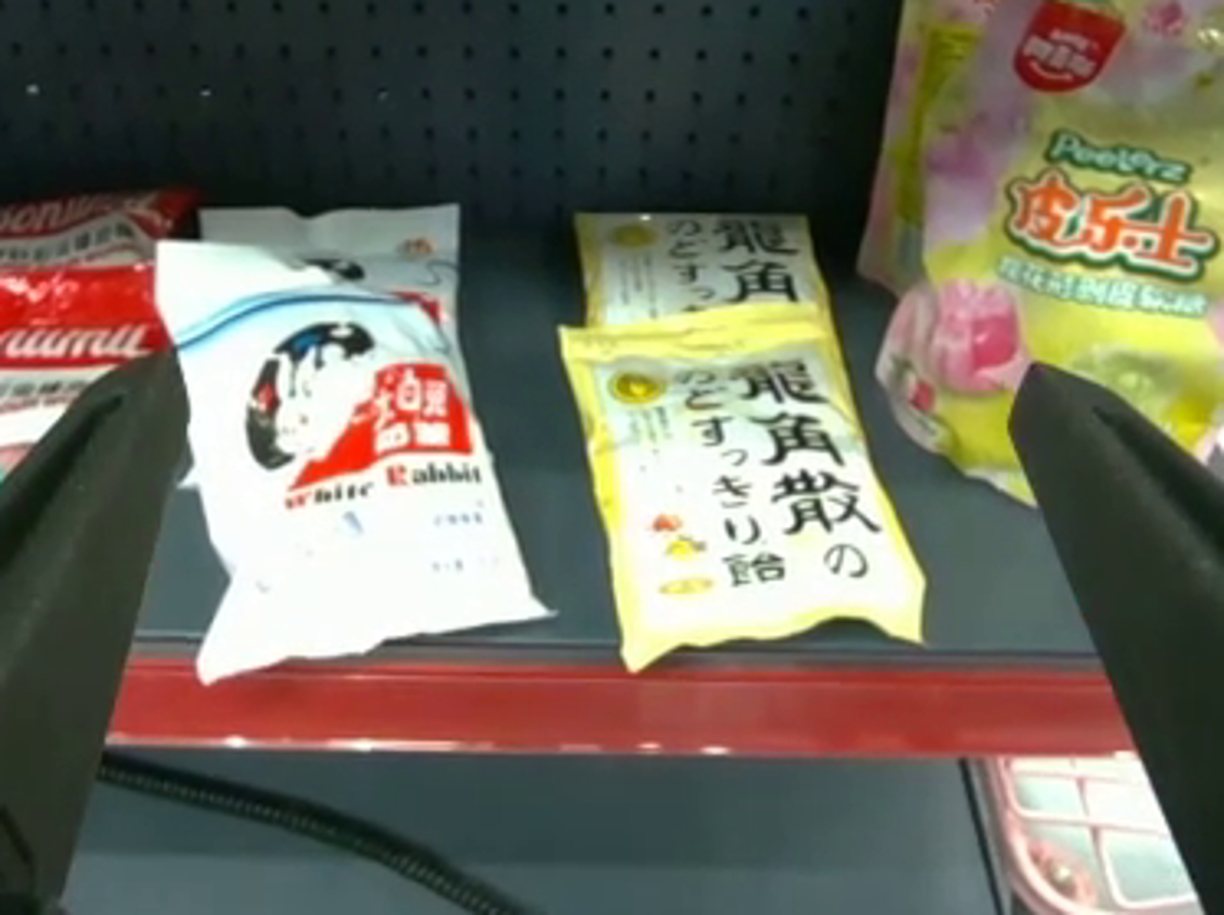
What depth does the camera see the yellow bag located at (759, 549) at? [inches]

Depth: 16.4 in.

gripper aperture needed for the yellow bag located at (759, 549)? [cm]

About 11.4 cm, judging by the image.

